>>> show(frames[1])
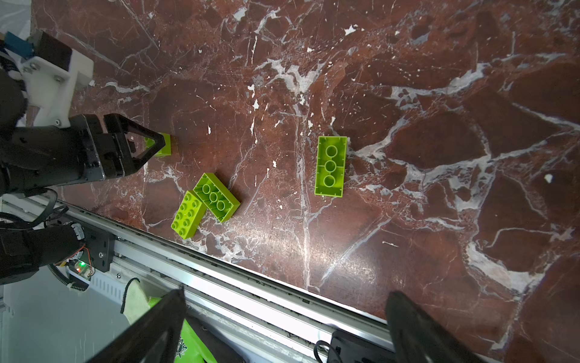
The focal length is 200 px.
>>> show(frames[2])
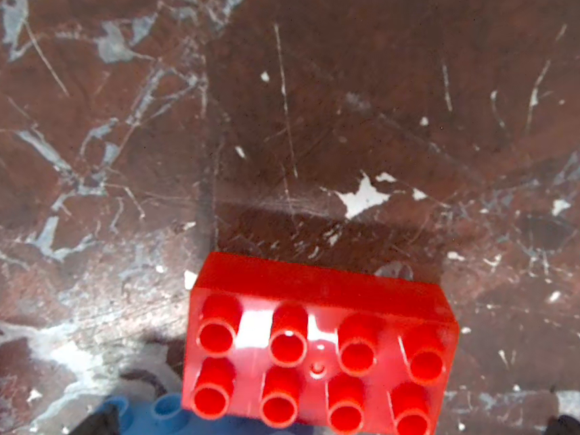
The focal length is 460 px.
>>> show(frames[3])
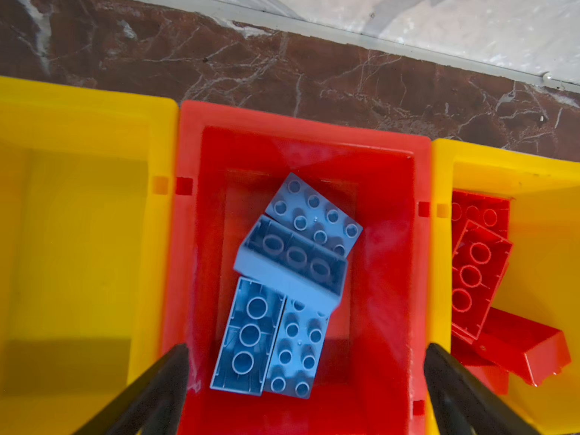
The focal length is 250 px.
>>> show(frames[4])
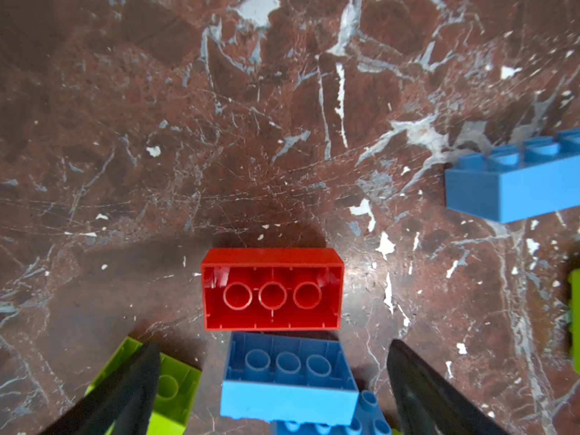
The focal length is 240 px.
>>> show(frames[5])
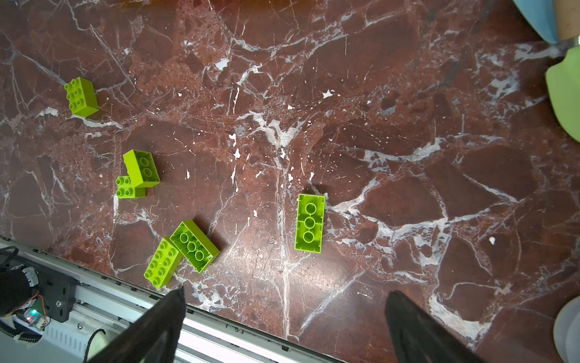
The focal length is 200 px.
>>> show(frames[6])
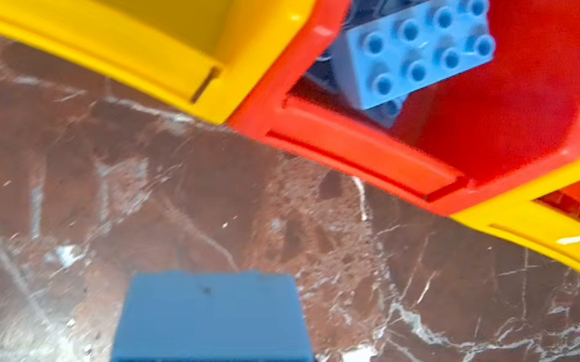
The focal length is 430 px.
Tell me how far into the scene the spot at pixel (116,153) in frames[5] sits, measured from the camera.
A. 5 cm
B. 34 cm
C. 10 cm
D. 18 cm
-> B. 34 cm
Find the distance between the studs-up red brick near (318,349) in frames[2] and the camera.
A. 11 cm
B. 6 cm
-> A. 11 cm
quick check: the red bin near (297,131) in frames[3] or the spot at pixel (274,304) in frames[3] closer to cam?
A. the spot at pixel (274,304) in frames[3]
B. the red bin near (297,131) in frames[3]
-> B. the red bin near (297,131) in frames[3]
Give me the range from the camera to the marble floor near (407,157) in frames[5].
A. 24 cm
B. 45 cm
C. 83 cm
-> A. 24 cm
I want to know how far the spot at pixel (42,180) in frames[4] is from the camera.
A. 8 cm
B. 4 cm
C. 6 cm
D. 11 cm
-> D. 11 cm
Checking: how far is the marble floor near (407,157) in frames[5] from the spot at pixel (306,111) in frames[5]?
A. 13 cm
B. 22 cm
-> A. 13 cm
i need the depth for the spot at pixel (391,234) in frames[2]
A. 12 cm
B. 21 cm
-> A. 12 cm
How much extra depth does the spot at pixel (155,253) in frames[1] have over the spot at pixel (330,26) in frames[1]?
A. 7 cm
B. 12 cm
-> B. 12 cm
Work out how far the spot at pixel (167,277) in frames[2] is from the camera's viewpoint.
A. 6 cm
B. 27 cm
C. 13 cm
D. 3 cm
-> C. 13 cm
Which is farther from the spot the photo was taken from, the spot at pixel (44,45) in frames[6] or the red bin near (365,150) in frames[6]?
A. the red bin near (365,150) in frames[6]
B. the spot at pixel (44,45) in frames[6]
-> A. the red bin near (365,150) in frames[6]
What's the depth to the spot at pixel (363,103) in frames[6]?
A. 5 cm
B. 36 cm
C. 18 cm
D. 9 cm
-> C. 18 cm
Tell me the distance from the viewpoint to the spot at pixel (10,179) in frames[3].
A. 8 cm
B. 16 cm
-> B. 16 cm
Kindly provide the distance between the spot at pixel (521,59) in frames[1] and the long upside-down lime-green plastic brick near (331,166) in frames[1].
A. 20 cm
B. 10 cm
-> A. 20 cm
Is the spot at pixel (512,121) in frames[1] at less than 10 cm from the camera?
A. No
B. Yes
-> A. No
